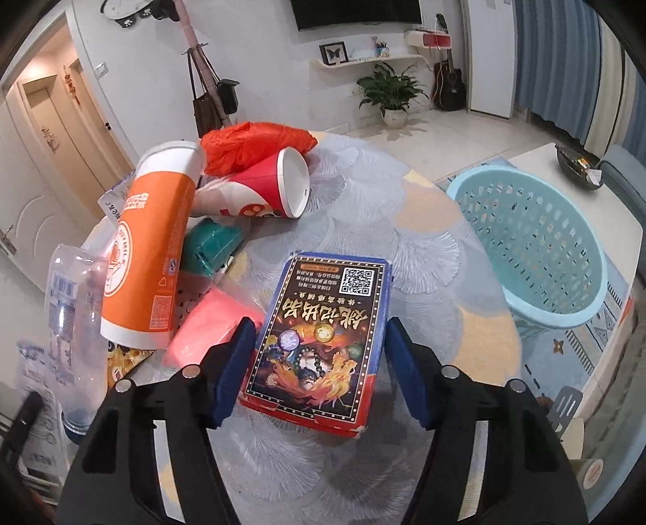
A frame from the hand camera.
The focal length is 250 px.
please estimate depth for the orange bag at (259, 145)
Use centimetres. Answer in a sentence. From the lens, the orange bag at (259, 145) is about 17.7 cm away.
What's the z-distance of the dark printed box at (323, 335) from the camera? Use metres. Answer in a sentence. The camera is separated from the dark printed box at (323, 335) by 0.103 m.
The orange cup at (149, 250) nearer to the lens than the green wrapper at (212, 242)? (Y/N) Y
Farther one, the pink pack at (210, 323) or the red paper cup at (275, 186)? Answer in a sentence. From the camera's viewpoint, the farther of the pink pack at (210, 323) and the red paper cup at (275, 186) is the red paper cup.
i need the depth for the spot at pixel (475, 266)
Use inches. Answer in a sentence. In this image, the depth of the spot at pixel (475, 266) is roughly 5.3 in.
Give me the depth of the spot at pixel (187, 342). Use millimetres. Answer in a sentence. Relative to the camera, the spot at pixel (187, 342) sits at a depth of 111 mm.
